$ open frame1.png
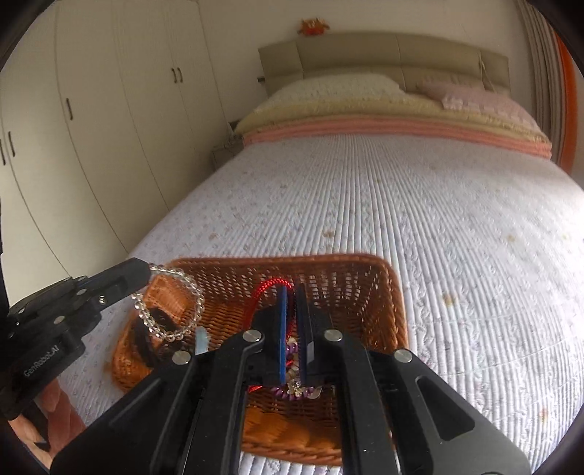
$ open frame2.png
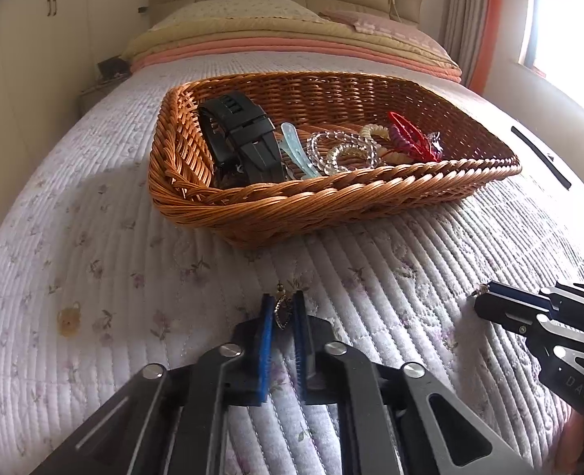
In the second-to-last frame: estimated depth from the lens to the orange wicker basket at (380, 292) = 199 mm
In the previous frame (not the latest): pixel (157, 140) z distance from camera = 1133 mm
